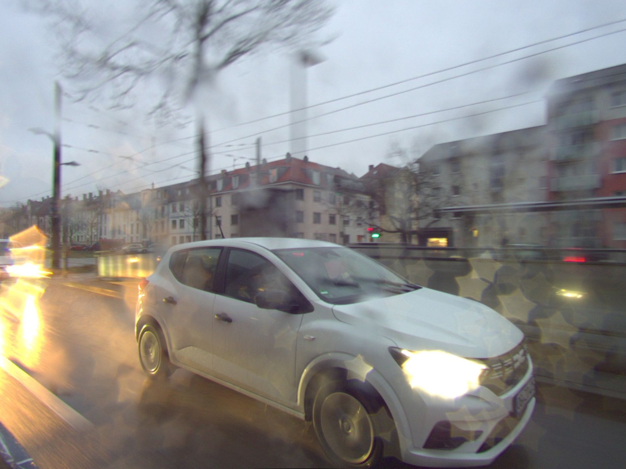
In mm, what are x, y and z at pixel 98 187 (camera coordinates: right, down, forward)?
(-24444, -5200, 43673)

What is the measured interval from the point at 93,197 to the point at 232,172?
92.2ft

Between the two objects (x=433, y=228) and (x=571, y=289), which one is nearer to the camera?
(x=571, y=289)

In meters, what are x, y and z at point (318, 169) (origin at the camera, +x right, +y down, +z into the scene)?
(0.78, -10.22, 62.88)

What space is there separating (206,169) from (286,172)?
46.5m

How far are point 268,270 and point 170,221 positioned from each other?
74523mm

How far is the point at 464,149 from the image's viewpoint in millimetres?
47254

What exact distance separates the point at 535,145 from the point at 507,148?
102 inches

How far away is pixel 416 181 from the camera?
40124 mm

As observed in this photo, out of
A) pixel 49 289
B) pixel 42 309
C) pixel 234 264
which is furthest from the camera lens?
pixel 49 289

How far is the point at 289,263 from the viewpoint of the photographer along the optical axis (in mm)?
3973

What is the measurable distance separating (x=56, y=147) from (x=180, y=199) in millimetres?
55312

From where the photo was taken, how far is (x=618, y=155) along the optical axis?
105 ft

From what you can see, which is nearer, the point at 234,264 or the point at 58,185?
the point at 234,264

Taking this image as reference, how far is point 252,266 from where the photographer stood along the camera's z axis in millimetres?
4133

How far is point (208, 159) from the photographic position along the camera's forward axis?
10126 mm

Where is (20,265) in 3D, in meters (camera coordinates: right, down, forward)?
(-10.24, 1.07, 13.38)

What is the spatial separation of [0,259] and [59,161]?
5974 mm

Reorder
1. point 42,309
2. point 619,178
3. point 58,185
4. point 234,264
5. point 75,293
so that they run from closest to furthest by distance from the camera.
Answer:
point 234,264
point 42,309
point 75,293
point 58,185
point 619,178

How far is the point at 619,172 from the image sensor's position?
31971 millimetres

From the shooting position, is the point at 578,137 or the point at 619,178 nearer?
the point at 619,178

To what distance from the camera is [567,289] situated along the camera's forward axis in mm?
4225

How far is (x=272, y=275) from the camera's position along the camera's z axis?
4581 mm
